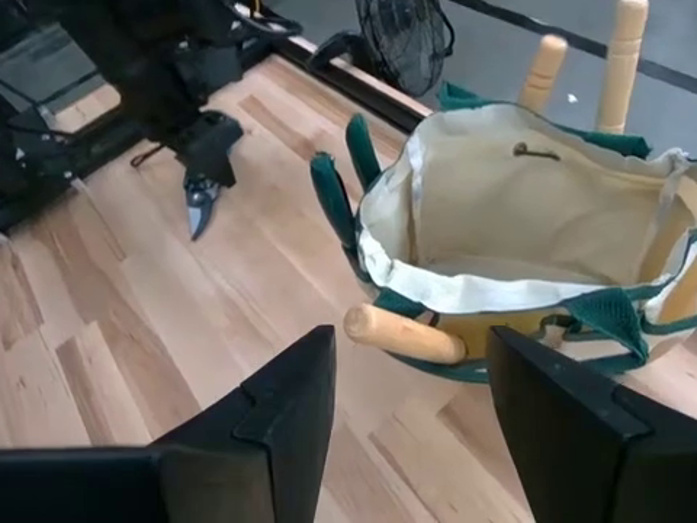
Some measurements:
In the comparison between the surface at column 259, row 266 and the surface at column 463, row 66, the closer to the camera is the surface at column 259, row 266.
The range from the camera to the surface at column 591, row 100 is 63.8 inches.
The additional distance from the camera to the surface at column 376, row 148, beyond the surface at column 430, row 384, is 6.1 inches.
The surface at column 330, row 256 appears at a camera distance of 17.5 inches.
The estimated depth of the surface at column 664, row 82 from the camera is 62.5 inches.
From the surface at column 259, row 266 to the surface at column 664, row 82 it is 69.6 inches.
